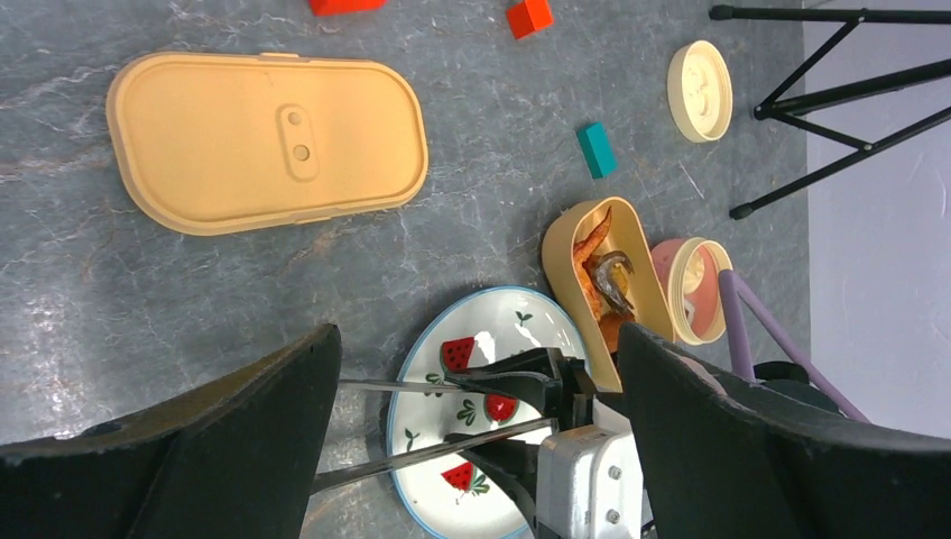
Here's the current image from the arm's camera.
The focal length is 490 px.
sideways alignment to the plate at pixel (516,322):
31 mm right
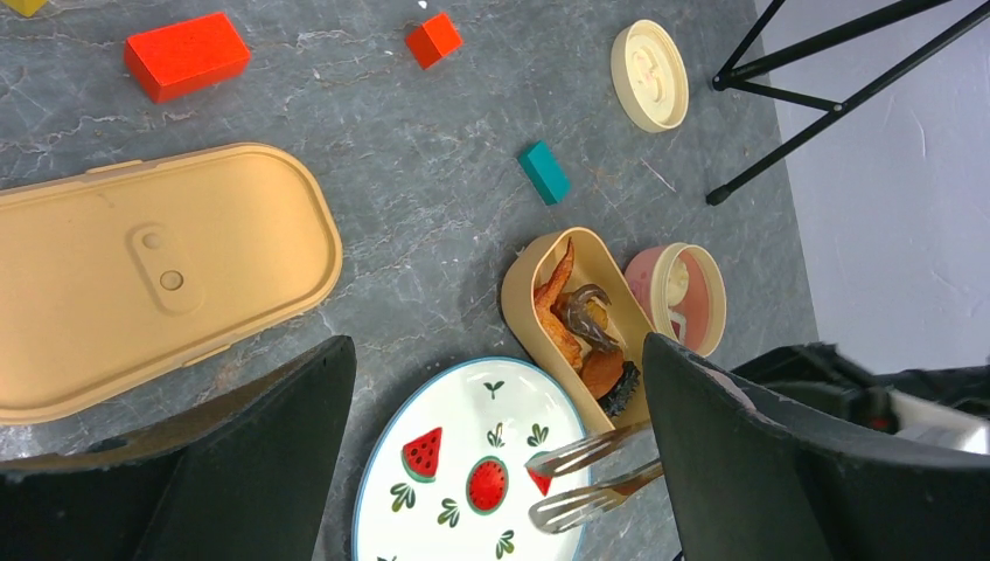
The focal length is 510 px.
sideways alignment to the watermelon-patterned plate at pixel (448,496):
35 mm left
